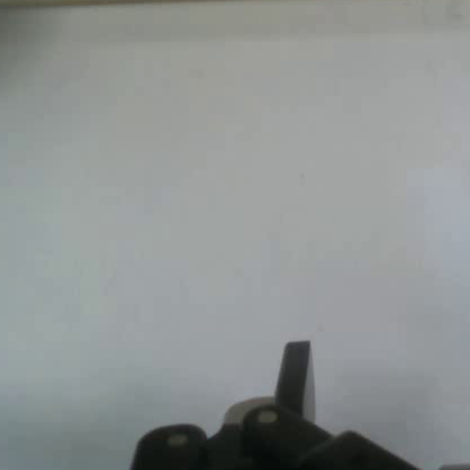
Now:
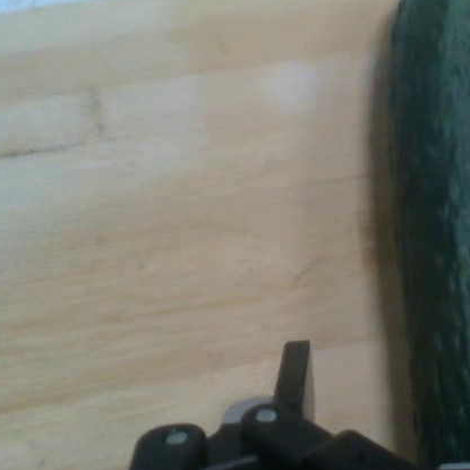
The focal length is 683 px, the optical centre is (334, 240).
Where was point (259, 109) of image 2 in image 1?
out of view
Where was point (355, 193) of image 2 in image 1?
out of view
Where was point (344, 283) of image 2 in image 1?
out of view
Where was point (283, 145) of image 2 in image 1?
out of view
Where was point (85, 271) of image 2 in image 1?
out of view
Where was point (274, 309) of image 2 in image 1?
out of view
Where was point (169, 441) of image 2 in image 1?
on the gripper
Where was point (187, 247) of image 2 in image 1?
out of view
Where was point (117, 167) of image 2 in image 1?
out of view
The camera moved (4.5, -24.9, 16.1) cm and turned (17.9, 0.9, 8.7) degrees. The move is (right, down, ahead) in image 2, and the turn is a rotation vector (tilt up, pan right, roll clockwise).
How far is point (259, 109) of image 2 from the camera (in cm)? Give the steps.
In image 1: out of view, so can't triangulate
Estimated depth ≈ 27.1 cm
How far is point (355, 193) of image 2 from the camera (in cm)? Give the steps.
In image 1: out of view, so can't triangulate
Estimated depth ≈ 26.0 cm
